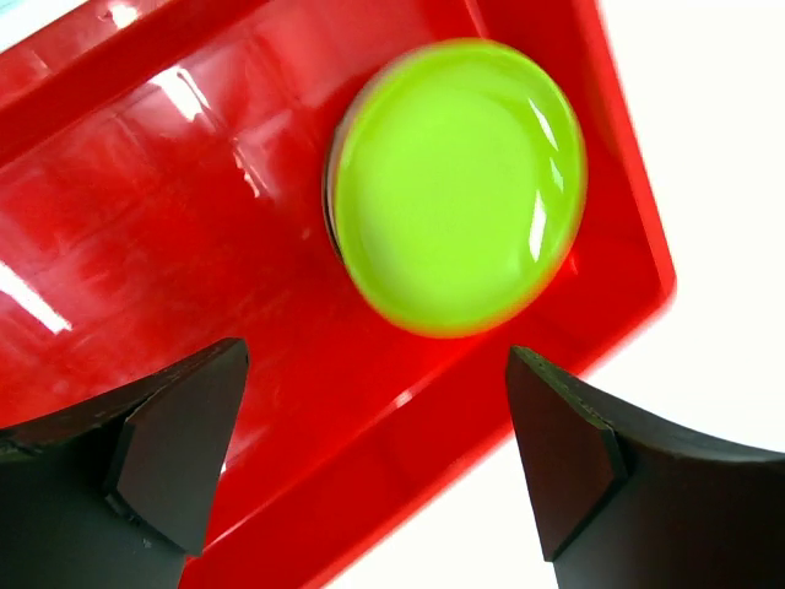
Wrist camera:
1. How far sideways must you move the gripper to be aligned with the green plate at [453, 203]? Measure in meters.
Right 0.037 meters
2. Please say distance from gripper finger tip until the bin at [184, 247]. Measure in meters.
Around 0.165 meters
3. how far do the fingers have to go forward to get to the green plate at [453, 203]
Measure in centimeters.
Around 12.0 centimeters
